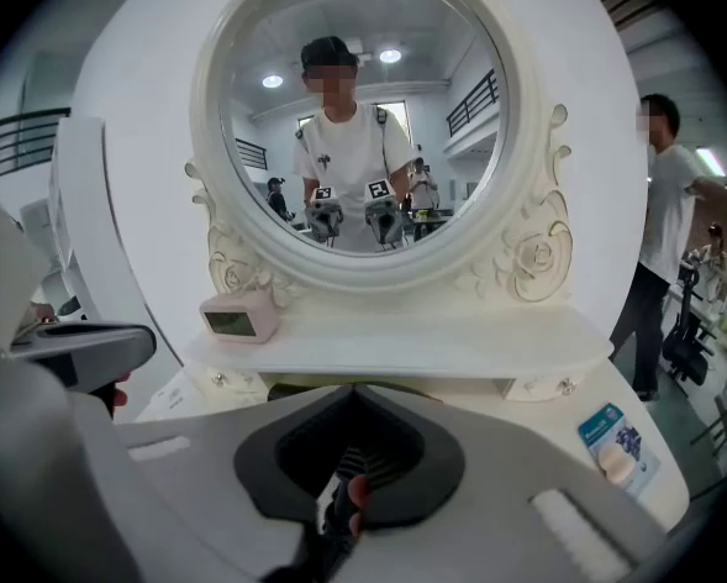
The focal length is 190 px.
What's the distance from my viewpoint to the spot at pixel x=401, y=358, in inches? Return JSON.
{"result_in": 9.1}

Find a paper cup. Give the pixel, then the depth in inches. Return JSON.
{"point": null, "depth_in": null}

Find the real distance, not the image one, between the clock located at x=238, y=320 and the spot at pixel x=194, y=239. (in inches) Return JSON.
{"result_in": 8.4}

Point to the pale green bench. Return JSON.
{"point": null}

